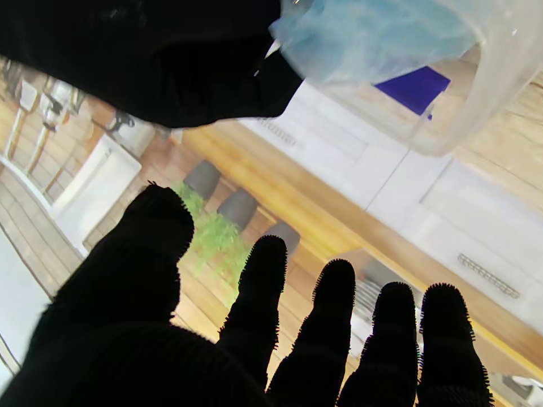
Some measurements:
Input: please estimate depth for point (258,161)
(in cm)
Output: 48.1cm.
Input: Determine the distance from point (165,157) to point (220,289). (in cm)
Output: 24.4cm.
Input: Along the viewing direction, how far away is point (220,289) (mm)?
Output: 452mm.
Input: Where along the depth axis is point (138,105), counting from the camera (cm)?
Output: 14.8cm.
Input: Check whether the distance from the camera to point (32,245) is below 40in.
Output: Yes.
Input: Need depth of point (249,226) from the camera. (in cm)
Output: 46.2cm.
